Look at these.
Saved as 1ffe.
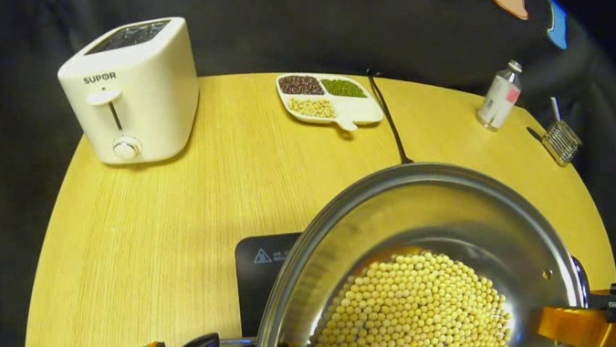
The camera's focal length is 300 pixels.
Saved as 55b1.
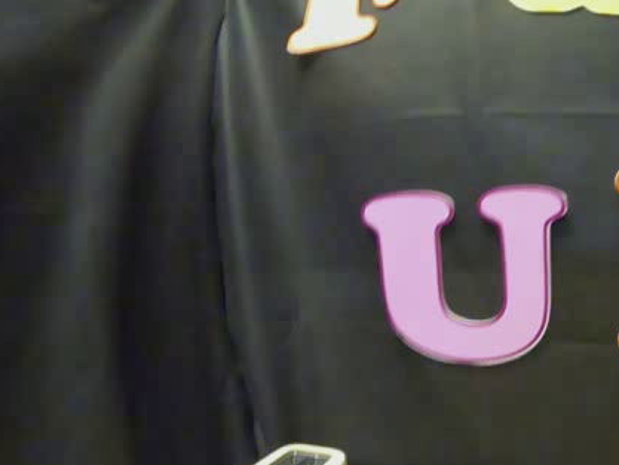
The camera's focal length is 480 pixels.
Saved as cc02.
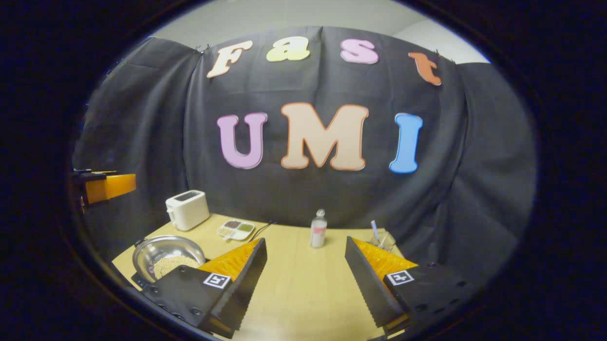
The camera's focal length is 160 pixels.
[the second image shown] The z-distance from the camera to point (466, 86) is 70 cm.
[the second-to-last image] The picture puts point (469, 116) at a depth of 69 cm.
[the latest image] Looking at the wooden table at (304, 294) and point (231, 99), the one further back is point (231, 99).
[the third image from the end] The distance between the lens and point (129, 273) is 23 cm.
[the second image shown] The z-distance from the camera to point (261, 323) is 84 cm.
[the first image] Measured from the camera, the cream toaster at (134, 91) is 26 cm away.
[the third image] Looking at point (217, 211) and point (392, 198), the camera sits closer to point (392, 198).
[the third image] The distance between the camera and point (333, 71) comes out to 55 cm.
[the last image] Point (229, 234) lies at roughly 57 cm from the camera.
